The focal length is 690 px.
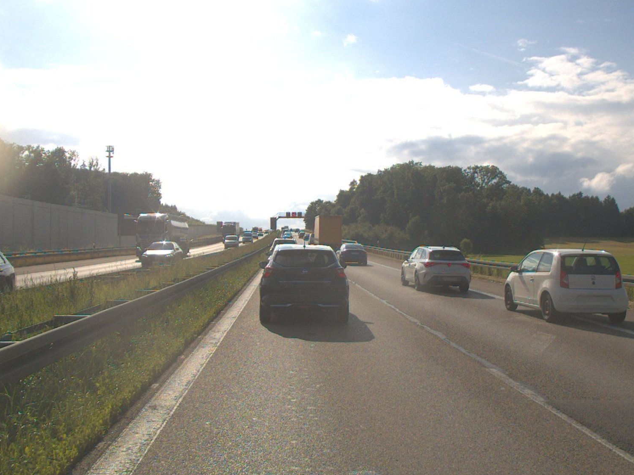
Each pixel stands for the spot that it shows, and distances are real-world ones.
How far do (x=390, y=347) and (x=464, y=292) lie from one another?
40.9ft

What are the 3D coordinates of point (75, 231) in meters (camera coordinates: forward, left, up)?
(79.89, 28.13, 0.60)

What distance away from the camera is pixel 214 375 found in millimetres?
7903

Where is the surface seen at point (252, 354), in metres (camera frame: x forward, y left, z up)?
(9.50, 0.89, -1.55)

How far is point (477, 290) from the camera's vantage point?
23073mm

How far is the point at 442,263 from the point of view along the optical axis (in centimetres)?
2196

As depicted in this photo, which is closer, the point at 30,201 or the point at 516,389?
the point at 516,389

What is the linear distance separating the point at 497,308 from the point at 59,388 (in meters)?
12.7

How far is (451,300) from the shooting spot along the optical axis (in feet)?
61.6

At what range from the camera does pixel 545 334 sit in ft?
39.3

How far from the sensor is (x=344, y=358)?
918 cm

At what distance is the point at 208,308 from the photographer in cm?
1428

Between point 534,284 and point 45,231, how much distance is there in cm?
6451

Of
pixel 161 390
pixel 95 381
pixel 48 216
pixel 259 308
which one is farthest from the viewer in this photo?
pixel 48 216

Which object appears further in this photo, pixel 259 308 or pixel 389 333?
pixel 259 308

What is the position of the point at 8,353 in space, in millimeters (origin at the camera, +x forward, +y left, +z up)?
(5447, 2448, -881)

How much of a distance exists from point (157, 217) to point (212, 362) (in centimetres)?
5222

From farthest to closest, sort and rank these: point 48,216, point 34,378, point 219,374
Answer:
point 48,216, point 219,374, point 34,378

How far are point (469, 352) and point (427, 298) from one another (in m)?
9.96

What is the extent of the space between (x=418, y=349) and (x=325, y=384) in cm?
274

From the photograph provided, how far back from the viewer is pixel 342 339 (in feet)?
35.9

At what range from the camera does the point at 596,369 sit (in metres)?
8.62

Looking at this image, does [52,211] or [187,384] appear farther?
[52,211]
